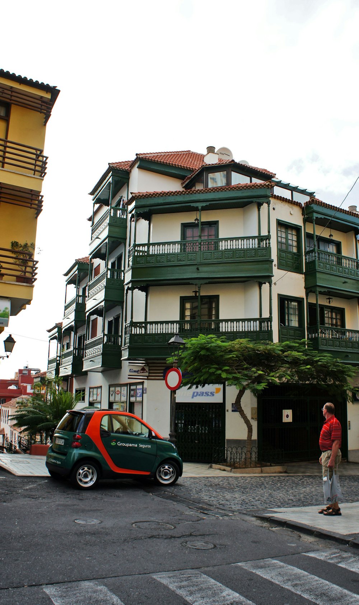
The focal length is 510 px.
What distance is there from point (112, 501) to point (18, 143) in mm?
11364

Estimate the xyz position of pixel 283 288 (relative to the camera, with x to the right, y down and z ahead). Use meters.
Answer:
(4.63, -0.63, 22.42)

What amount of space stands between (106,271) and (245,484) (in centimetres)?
1500

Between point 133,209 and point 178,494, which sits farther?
point 133,209

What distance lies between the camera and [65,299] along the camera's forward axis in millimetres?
39094

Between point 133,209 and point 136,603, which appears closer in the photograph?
point 136,603

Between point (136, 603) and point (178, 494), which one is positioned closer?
point (136, 603)

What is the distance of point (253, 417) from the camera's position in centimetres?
2028

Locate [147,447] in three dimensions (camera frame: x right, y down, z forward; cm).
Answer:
(-74, 329, 1148)

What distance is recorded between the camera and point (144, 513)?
28.7 feet

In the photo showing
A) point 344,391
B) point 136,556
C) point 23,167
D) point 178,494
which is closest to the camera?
point 136,556

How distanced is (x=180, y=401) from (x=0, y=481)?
10.2 m

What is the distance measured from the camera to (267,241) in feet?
70.9

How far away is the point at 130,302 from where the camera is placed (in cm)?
2444

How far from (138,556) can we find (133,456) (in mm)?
5205

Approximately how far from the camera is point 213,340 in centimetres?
1709

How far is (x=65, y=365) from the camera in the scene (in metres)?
33.4

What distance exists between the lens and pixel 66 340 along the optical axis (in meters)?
40.6

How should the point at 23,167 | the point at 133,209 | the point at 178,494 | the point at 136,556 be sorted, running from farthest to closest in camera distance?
1. the point at 133,209
2. the point at 23,167
3. the point at 178,494
4. the point at 136,556

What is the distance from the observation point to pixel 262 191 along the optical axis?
21.6 meters

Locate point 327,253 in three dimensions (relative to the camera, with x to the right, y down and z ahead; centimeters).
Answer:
(681, -224, 2330)

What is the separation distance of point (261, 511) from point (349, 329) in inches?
615

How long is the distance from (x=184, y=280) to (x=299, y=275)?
5.49 metres
